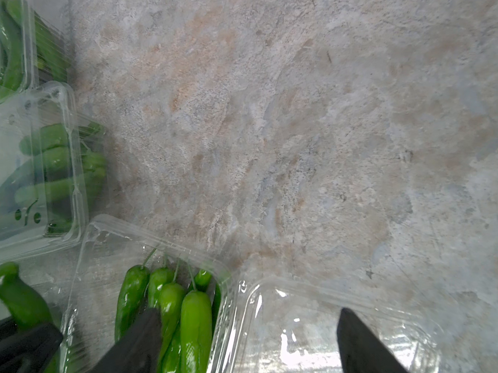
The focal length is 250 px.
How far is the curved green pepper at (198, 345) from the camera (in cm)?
18.3
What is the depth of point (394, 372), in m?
0.069
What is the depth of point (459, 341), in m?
0.162
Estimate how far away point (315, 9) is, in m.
0.207
